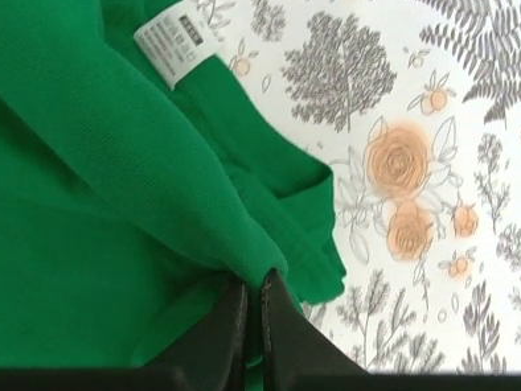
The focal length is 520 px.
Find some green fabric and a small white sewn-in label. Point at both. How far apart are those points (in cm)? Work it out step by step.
Green fabric: at (39, 200), depth ≈ 17.0 cm
Small white sewn-in label: at (176, 41), depth ≈ 23.0 cm
Difference in the image plane ≈ 8.0 cm
Depth difference = 23.0 - 17.0 = 6.0 cm
Straight-line distance = √(difference in the image plane² + depth difference²) = √(8.0² + 6.0²) = 10.0 cm
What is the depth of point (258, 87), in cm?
25.7
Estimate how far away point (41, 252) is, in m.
0.177
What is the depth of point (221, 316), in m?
0.105
